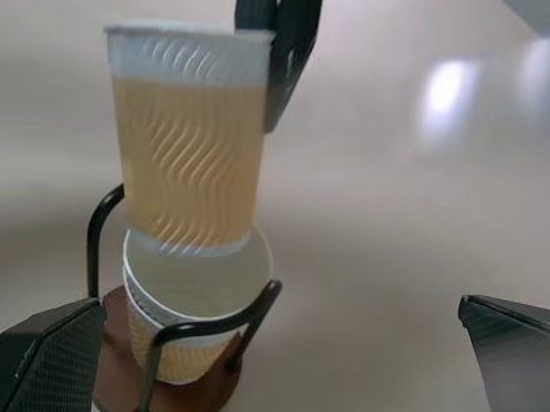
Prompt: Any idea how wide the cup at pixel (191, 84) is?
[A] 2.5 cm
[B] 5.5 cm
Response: [B] 5.5 cm

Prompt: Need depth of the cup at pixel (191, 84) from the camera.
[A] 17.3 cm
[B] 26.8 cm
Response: [A] 17.3 cm

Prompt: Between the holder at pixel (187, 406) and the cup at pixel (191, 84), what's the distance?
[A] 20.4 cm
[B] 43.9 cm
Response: [A] 20.4 cm

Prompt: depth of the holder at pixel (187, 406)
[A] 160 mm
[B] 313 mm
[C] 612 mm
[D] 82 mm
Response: [B] 313 mm

